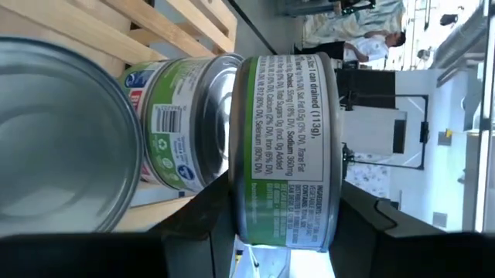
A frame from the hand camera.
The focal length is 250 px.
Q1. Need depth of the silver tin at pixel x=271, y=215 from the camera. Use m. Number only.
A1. 0.079

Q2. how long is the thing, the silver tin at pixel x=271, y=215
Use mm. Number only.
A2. 66

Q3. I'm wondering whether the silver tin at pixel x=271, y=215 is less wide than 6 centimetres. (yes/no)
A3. yes

